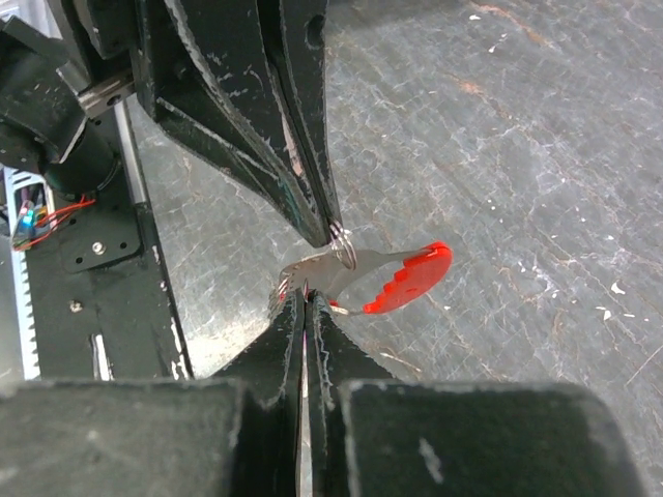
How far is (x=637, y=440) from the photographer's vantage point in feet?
1.102

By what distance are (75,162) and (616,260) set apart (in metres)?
0.461

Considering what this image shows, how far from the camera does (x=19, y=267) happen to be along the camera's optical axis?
15.06 inches

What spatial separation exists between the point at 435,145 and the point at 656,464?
0.303 meters

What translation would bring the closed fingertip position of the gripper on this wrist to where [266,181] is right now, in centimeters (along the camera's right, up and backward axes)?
(-1.5, 4.2, -1.6)

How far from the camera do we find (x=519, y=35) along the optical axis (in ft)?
1.567

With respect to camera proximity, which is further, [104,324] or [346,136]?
[346,136]

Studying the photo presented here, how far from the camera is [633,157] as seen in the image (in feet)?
1.387

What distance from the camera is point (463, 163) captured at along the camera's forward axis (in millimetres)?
422

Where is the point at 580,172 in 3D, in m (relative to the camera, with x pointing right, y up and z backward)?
(0.227, 0.070, -0.418)

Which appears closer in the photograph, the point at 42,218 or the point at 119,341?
the point at 119,341

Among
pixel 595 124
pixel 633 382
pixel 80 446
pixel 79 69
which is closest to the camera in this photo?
pixel 80 446

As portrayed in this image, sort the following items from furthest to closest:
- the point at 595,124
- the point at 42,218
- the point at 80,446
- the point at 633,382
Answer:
the point at 595,124, the point at 42,218, the point at 633,382, the point at 80,446

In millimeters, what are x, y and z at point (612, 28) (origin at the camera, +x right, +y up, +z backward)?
(294, 231, -480)

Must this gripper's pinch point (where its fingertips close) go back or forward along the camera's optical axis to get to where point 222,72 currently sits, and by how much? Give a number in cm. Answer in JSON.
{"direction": "back", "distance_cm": 4.1}

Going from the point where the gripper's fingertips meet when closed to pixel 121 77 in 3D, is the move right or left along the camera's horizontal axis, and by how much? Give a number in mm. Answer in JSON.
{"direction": "left", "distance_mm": 63}

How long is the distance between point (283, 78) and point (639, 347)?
370 mm

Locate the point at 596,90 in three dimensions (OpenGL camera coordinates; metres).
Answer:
(0.260, 0.156, -0.451)

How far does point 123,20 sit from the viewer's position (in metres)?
0.105

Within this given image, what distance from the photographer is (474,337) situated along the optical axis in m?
0.363

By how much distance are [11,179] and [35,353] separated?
18.0 centimetres

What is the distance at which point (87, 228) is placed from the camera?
1.279 ft

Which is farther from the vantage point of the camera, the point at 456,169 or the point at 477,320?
the point at 456,169

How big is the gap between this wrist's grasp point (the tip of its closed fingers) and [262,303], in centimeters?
23.2

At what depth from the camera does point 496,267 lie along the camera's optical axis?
0.384 metres

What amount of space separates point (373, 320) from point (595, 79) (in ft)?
1.096

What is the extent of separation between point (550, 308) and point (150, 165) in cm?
37.9
